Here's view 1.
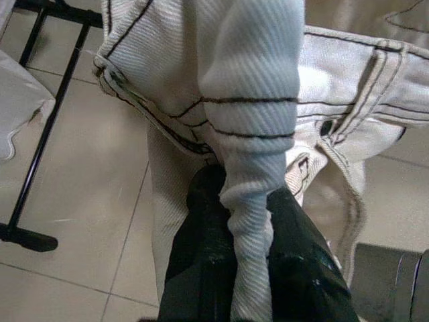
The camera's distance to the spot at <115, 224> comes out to 29 inches.
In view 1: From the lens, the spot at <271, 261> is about 2 inches away.
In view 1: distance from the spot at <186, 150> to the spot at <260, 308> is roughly 2 inches
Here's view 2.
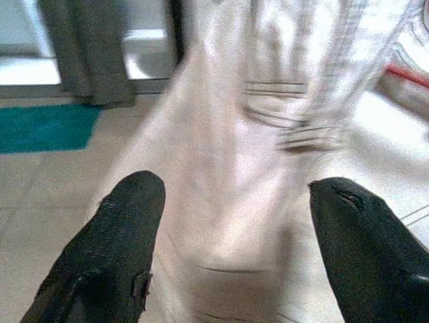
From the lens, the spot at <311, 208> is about 4 inches away.
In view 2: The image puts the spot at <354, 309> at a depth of 3 inches.
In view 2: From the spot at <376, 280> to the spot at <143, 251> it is 2 inches.
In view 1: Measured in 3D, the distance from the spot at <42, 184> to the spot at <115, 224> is 9 inches.
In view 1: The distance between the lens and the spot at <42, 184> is 30 inches.
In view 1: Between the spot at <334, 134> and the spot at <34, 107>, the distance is 34 inches.
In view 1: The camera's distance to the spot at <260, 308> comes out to 2 inches.
